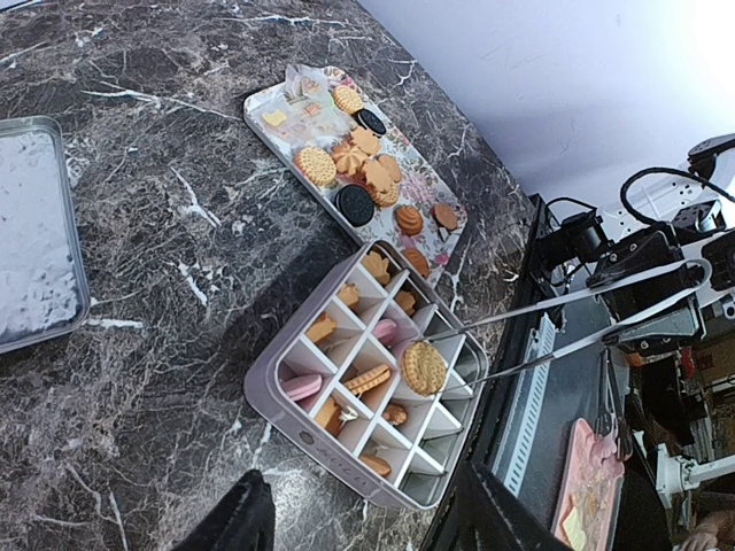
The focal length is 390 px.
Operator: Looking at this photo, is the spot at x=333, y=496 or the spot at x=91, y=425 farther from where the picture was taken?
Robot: The spot at x=333, y=496.
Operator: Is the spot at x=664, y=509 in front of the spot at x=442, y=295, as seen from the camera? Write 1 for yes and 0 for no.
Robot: 0
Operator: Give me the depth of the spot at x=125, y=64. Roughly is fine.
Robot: 31 centimeters.
